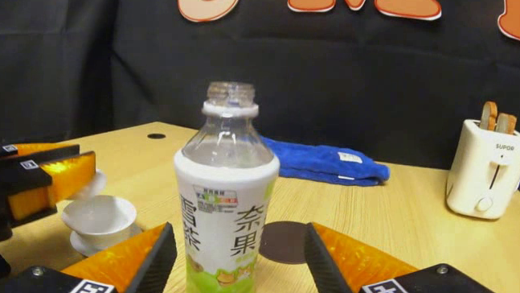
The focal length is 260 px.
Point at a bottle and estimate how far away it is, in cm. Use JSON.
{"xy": [225, 208], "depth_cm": 12.8}
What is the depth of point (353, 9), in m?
0.44
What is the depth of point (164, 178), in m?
0.45
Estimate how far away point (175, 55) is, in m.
0.71
